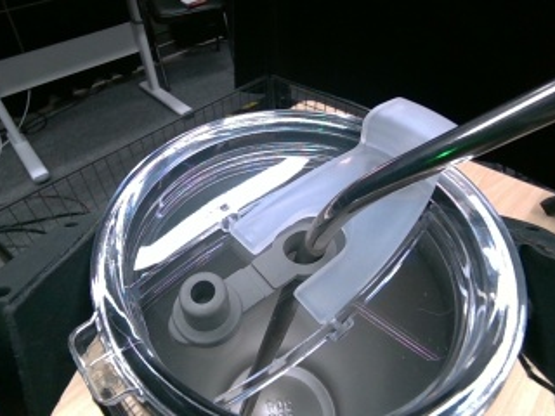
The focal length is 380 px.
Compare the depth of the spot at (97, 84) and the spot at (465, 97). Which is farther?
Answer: The spot at (97, 84)
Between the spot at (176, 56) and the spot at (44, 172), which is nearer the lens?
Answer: The spot at (44, 172)
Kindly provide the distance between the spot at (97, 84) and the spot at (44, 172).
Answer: 2.8 ft
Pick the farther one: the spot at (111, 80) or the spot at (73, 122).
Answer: The spot at (111, 80)
